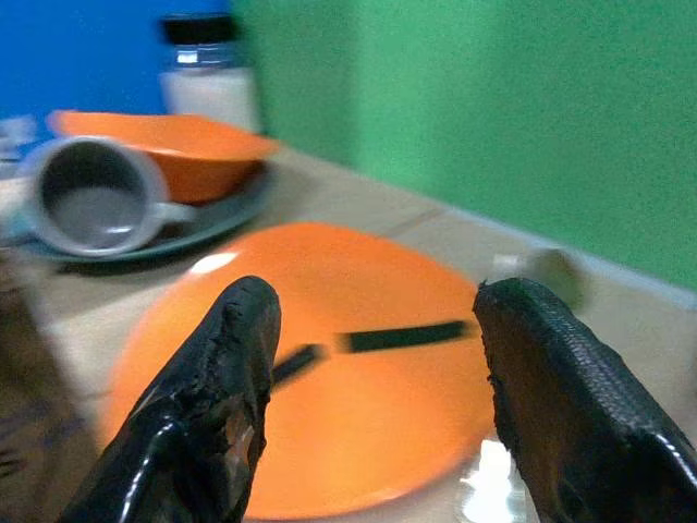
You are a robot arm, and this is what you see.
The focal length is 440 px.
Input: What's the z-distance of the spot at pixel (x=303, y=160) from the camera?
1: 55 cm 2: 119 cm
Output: 1: 55 cm
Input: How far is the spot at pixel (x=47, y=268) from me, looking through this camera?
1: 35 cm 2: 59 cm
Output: 1: 35 cm
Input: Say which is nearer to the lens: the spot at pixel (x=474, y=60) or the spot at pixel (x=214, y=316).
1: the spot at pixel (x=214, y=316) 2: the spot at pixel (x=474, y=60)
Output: 1: the spot at pixel (x=214, y=316)
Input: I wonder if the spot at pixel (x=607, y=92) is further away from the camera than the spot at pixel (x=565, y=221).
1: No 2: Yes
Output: 1: No
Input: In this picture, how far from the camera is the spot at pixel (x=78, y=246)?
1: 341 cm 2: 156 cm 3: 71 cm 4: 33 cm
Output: 4: 33 cm
